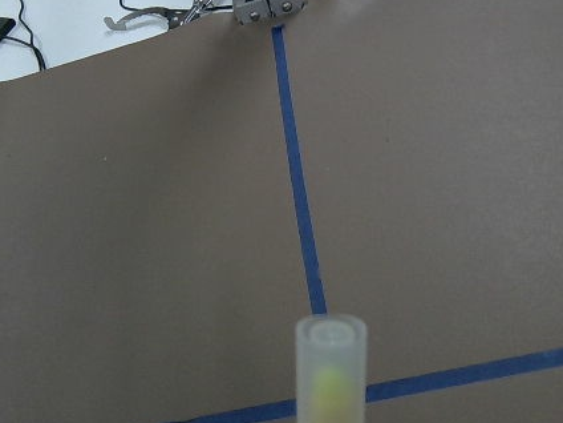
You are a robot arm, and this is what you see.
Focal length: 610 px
Query: Tell me how far into the scene the spot at pixel 243,140 sits, measured from the camera.
Result: 51.1 cm.
Query: the spot at pixel 171,338 or the spot at pixel 356,354 nearer to camera
Result: The spot at pixel 356,354.
Query: Of the spot at pixel 234,270 and the spot at pixel 1,107, which one is farther from the camera?
Result: The spot at pixel 1,107.
Query: Range to the spot at pixel 69,141?
Result: 57.2 cm.
Query: Q: distance between the spot at pixel 234,270 and the spot at pixel 197,301?
Result: 3.4 cm.
Query: Where along the depth axis is the spot at pixel 197,301, counting from the camera?
Result: 44.0 cm.
